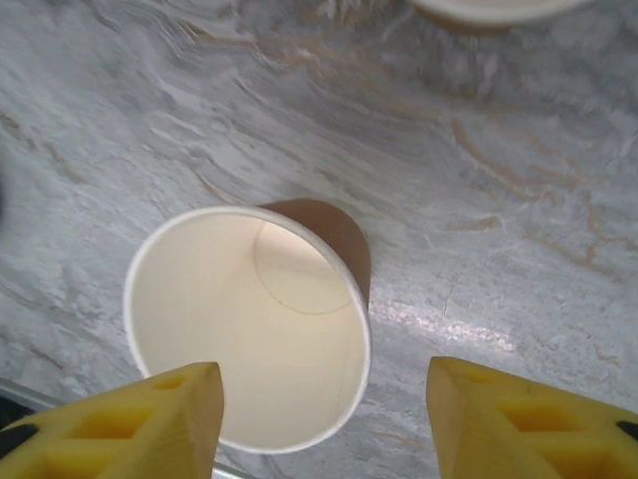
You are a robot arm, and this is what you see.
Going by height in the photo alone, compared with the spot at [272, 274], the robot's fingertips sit lower.
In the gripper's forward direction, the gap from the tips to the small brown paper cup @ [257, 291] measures 4.7 inches.
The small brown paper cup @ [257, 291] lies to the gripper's left.
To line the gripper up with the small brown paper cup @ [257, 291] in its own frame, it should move 1.4 inches to the left and 2.3 inches down.
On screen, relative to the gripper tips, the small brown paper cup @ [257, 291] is higher.
